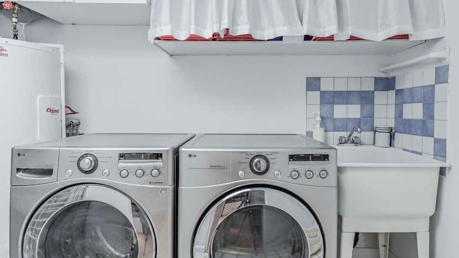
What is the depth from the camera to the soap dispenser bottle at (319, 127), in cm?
214.3
